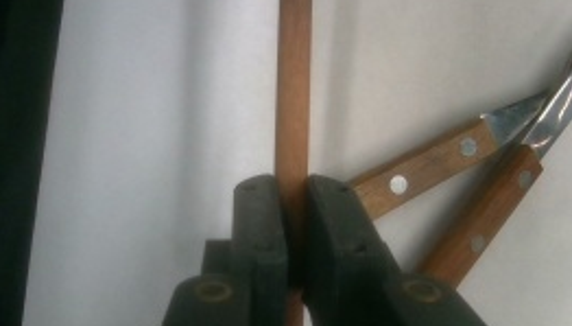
- camera-to-surface at x=269, y=18 distance (centimetres): 15.7
- the surface at x=315, y=110 depth estimate (centimetres): 16.0
- the surface at x=138, y=239 depth value (centimetres): 14.4
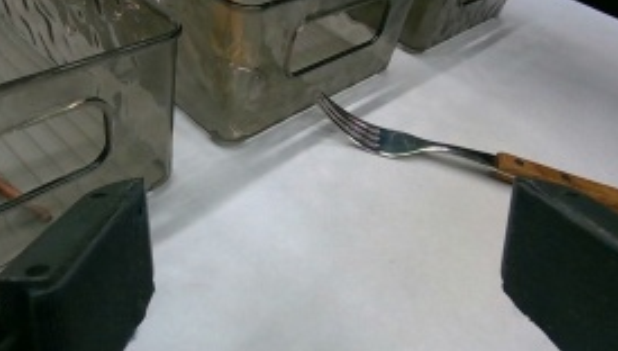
- camera-to-surface at x=574, y=277 distance (centimetres): 8.1
- the surface at x=344, y=43 depth estimate (centimetres): 34.6
- the surface at x=484, y=282 depth value (centimetres): 21.8
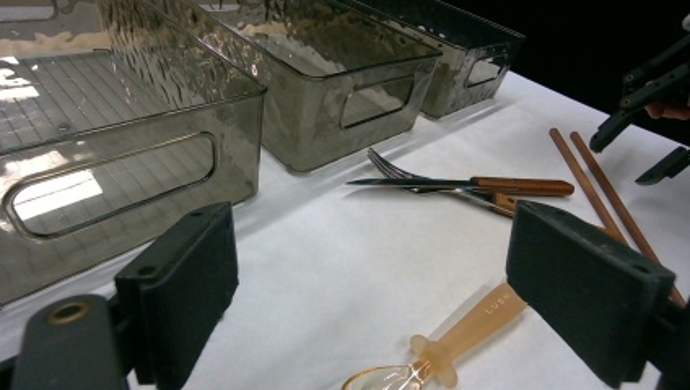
- camera-to-surface at x=109, y=150 distance (centimetres): 14.3
- the surface at x=174, y=17 depth estimate (centimetres): 29.7
- the surface at x=458, y=194 depth value (centimetres): 28.0
